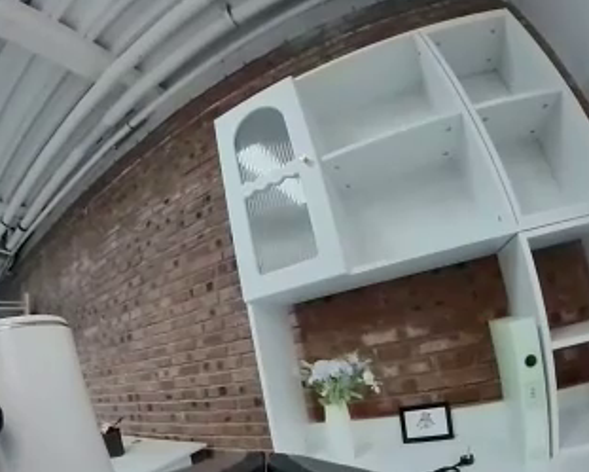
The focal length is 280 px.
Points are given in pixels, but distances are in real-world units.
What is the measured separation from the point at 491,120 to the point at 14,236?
3.43 m

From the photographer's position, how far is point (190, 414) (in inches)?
44.26

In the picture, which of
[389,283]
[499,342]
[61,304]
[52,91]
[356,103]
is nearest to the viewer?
[499,342]

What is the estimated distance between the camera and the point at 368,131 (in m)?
1.04

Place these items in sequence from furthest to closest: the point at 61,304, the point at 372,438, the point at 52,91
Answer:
the point at 61,304 → the point at 52,91 → the point at 372,438

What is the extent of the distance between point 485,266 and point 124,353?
1.82 m

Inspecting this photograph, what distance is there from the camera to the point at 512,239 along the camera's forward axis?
62.1 centimetres

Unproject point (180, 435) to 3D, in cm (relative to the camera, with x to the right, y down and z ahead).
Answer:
(-56.5, 96.2, 111.3)

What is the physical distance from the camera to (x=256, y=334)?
2.477ft

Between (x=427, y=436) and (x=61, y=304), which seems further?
(x=61, y=304)

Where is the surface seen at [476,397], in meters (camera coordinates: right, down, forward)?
(0.601, 0.474, 0.742)

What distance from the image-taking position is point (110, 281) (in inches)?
62.94

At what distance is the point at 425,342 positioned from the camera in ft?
2.81

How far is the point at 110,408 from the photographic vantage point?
4.506ft

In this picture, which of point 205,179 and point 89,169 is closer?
point 205,179

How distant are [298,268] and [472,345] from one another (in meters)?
0.62

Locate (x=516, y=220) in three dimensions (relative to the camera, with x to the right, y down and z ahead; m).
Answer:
(0.499, -0.060, 0.587)

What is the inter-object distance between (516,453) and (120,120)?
2.33m

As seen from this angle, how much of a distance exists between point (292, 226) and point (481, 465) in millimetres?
771

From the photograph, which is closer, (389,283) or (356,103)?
(389,283)

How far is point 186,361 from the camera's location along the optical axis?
47.58 inches

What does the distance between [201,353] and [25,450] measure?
112.1 cm

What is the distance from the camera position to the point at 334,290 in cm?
89.9
